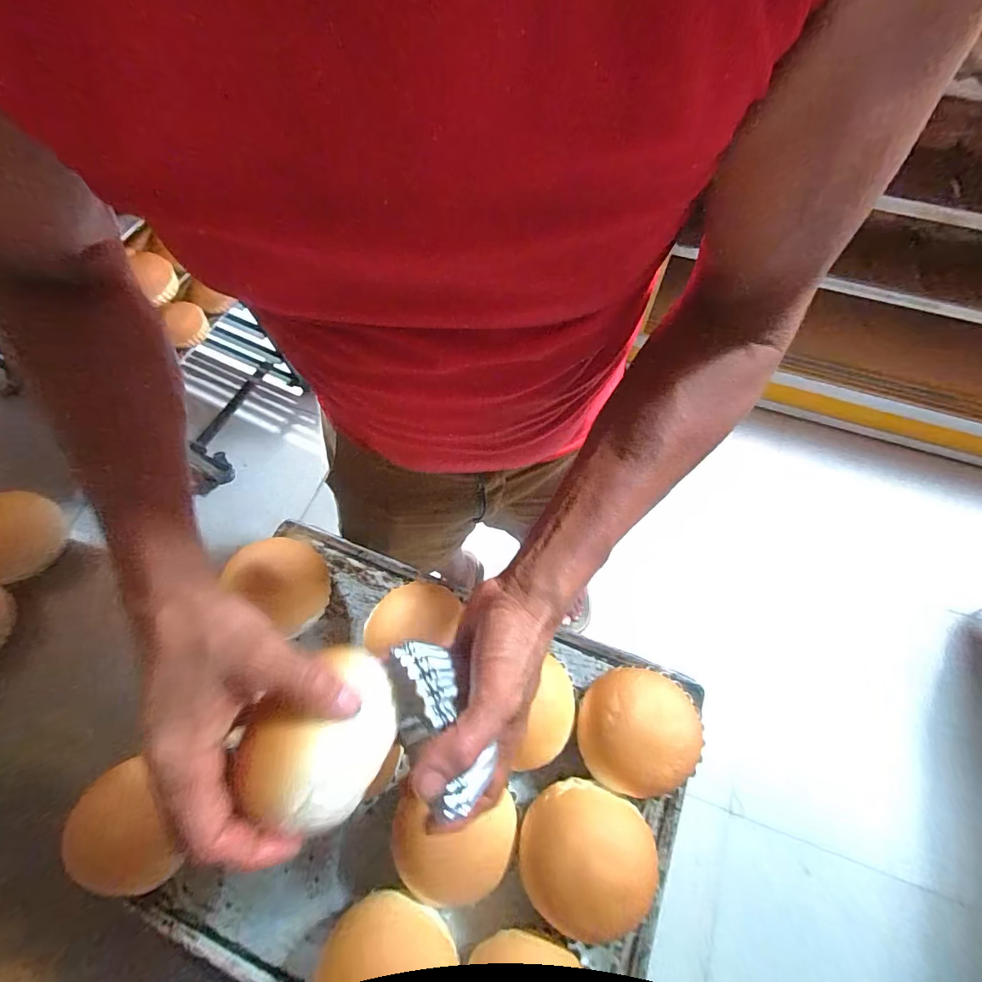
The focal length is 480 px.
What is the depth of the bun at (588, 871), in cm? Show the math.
Edges: (588, 780), (589, 944)
Physical size ≈ 11.8 cm
Size in the image = √((589 - 588)² + (944 - 780)²) = 164 px
Depth = focal length × physical size / size in the image = 480 × 11.8 / 164 = 34.5 cm
